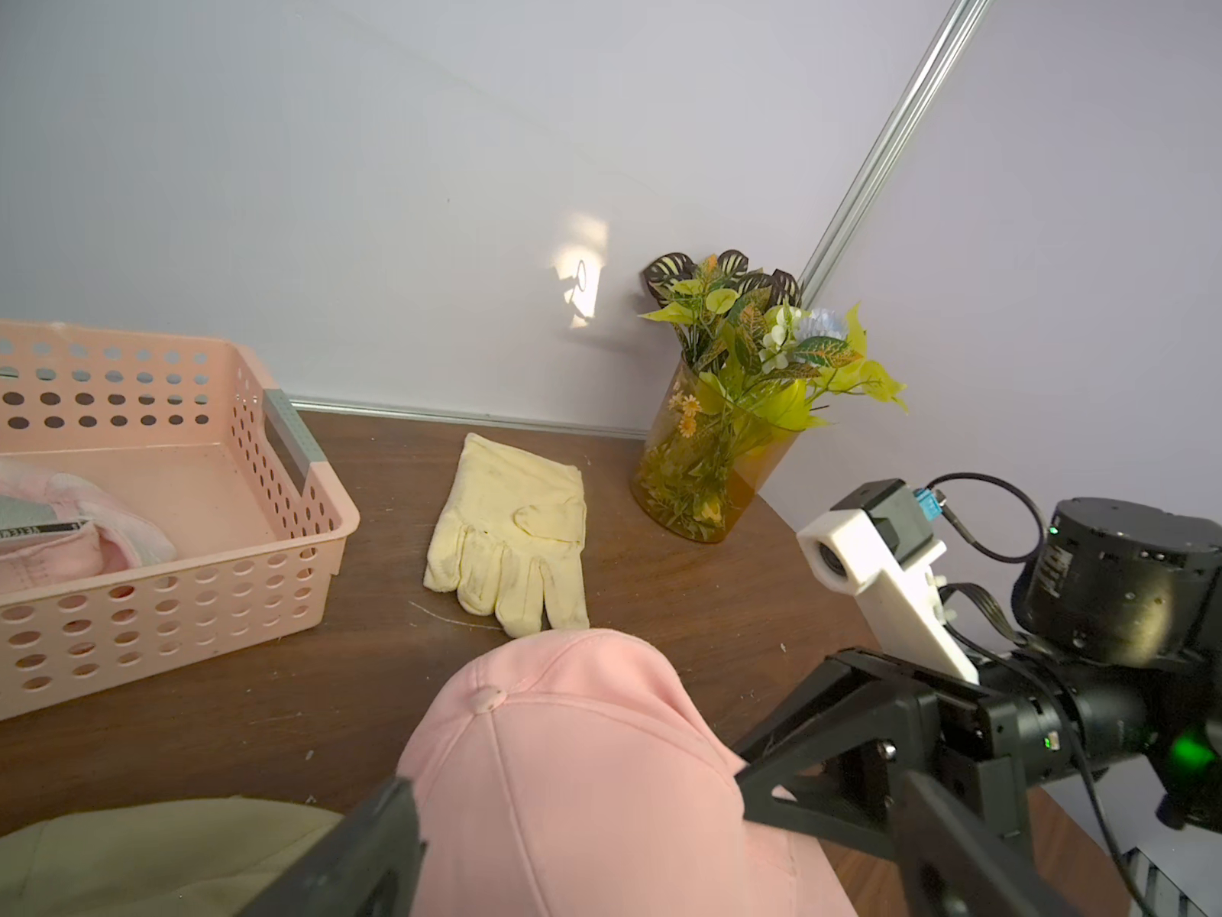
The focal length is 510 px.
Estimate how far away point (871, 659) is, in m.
0.240
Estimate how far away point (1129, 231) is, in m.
0.526
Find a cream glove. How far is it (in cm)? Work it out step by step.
Pixel: (512, 523)
Edges: (440, 517), (580, 564)
Size in pixels = √((580 − 440)² + (564 − 517)²) = 148 px
Actual size ≈ 12.7 cm
Distance = focal length × actual size / size in pixels = 510 × 12.7 / 148 = 43.8 cm
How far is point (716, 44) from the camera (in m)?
0.511
